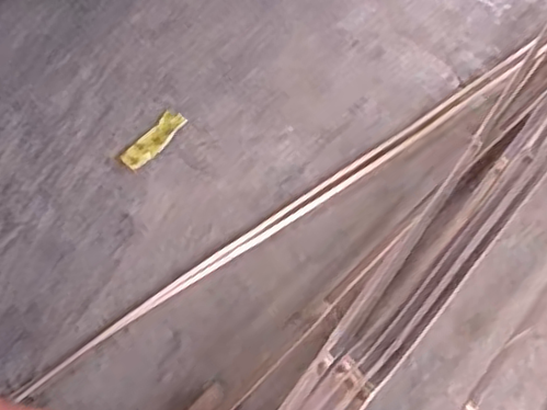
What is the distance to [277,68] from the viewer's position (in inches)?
37.16

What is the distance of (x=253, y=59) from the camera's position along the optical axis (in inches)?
37.35

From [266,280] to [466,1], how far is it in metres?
0.572

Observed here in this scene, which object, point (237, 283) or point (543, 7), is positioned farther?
point (543, 7)

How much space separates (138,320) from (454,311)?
14.21 inches

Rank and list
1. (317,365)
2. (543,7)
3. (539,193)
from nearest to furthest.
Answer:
(317,365), (539,193), (543,7)

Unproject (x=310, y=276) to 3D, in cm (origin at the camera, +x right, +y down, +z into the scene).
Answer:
(4.2, 8.4, 80.3)

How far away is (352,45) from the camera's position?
0.982 metres

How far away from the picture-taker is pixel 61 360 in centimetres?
72.4

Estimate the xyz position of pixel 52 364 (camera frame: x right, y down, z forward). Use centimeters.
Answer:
(-24.2, 17.3, 72.0)

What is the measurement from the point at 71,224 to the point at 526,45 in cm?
68.0

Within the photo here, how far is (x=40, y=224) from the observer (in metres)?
0.799

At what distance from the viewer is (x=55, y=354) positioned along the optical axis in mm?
725

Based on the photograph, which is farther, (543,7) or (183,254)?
(543,7)

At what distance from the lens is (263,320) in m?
0.775

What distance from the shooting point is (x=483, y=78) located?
945 millimetres

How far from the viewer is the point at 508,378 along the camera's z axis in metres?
0.741

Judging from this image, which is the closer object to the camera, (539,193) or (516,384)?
(516,384)

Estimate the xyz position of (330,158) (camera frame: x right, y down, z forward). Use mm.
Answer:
(74, -62, 885)

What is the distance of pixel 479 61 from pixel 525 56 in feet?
0.202

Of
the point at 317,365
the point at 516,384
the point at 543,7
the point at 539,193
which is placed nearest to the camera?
the point at 317,365

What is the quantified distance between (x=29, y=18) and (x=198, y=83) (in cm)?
28.6

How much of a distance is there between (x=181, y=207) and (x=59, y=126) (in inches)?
8.19
